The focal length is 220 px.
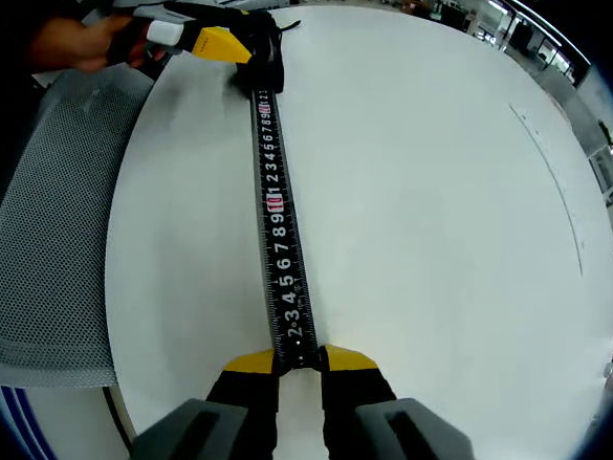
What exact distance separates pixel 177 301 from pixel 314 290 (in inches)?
3.84

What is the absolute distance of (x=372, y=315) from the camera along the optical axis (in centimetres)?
12.5

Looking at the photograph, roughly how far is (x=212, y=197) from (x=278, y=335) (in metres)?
0.11

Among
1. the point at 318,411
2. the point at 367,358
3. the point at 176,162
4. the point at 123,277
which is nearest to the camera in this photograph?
the point at 367,358

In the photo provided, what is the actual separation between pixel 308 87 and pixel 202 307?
0.725 feet

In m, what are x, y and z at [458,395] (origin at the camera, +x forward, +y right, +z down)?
(0.100, 0.116, 0.121)

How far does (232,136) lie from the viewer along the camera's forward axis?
17.6 cm

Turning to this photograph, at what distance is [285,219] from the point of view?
0.13 metres

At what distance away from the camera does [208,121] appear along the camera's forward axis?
0.611ft

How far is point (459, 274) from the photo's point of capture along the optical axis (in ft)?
0.43

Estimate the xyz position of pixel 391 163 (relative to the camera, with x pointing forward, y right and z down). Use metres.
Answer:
(0.160, 0.066, -0.052)

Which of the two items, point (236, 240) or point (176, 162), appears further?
point (176, 162)

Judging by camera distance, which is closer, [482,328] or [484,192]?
[482,328]

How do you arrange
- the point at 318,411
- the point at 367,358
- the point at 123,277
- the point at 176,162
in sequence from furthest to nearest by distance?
the point at 176,162
the point at 123,277
the point at 318,411
the point at 367,358

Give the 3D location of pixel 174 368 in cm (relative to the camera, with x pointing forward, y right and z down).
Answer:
(11.6, -9.6, 9.8)

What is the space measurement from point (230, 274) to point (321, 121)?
14.4 centimetres

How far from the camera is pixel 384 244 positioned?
0.14m

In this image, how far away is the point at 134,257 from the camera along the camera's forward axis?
144mm

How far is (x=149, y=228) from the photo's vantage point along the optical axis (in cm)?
15.1

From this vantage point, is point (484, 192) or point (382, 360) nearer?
point (382, 360)

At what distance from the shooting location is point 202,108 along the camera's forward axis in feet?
0.64

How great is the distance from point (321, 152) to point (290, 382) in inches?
6.45

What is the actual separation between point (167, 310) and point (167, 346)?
27 millimetres
